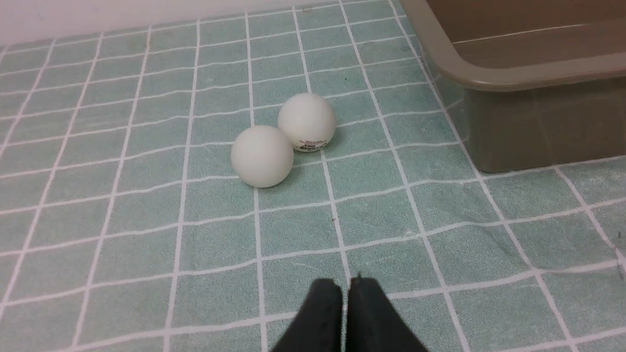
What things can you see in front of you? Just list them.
Two white balls, a brown container, a checked cloth
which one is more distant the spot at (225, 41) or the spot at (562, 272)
the spot at (225, 41)
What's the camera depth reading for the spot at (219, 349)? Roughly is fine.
26 cm
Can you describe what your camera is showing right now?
Two round white objects sit touching each other on a green cloth with a white grid pattern, with part of a brown container at the upper right and dark gripper tips at the bottom edge.
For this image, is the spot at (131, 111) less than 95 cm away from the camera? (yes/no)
yes
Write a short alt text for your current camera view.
Two white balls beside a brown container on a green checked cloth.
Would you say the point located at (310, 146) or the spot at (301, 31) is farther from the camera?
the spot at (301, 31)
